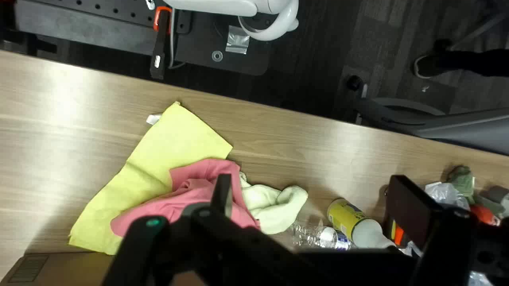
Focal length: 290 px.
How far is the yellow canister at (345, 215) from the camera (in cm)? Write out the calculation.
Physical size ≈ 7.0 cm
Endpoints: (336, 229), (353, 205)
Size in pixels = √((353 − 336)² + (229 − 205)²) = 29 px
Distance = focal length × physical size ÷ size in pixels = 290 × 7.0 ÷ 29 = 70.0 cm
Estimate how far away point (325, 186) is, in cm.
71.2
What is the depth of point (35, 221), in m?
0.56
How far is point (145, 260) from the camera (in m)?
0.09
